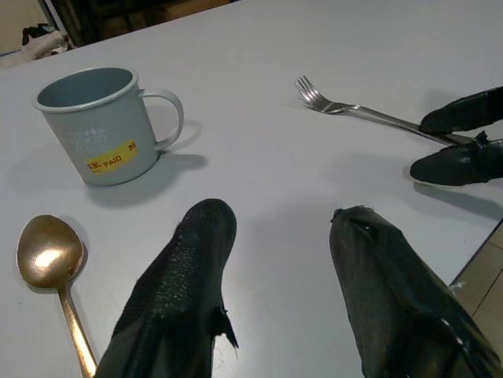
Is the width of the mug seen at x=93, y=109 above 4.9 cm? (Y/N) Y
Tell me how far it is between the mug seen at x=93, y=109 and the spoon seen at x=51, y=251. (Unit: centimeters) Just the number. 10.2
